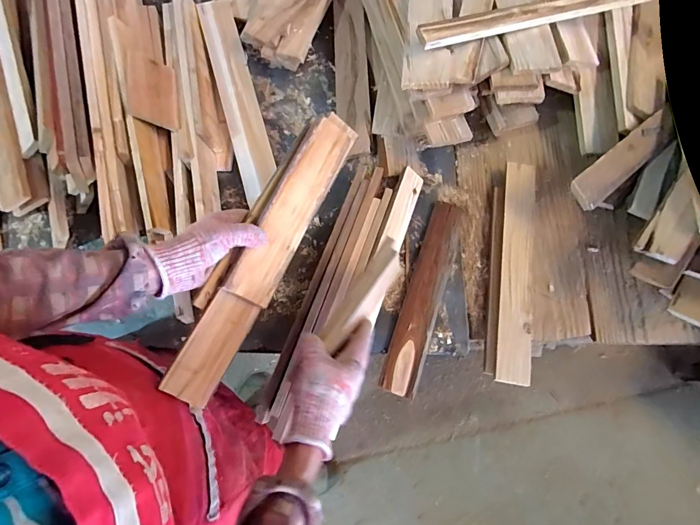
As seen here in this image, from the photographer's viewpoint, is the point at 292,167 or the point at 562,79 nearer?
the point at 292,167

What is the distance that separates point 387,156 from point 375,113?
10.2cm

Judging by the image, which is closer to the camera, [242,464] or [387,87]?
[242,464]

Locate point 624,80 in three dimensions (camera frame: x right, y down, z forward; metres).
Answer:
(0.505, -0.335, 0.698)

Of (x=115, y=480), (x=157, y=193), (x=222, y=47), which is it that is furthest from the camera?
(x=222, y=47)

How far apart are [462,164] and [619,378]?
101.8cm

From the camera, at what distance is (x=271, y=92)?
31.27 inches

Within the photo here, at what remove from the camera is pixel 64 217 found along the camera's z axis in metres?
0.691

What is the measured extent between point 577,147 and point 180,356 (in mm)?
779

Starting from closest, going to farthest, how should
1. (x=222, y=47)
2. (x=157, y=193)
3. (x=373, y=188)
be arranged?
1. (x=157, y=193)
2. (x=373, y=188)
3. (x=222, y=47)

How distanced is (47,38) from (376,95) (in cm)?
58.1

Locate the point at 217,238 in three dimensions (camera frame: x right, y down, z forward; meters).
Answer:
(-0.155, -0.028, 0.444)

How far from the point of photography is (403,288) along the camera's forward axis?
671 mm

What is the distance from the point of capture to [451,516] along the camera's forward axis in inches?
44.34

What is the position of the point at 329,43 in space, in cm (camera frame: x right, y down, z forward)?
(-4.6, -49.5, 85.8)

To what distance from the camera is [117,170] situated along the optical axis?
1.937 ft

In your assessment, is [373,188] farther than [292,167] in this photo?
Yes

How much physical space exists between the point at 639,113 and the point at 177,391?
866mm

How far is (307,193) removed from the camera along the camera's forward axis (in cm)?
52.8

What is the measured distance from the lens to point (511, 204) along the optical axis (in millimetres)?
702

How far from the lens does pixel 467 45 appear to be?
632 mm

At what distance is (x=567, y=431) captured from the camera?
120.8 cm

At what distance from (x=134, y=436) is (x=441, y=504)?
1.138 meters
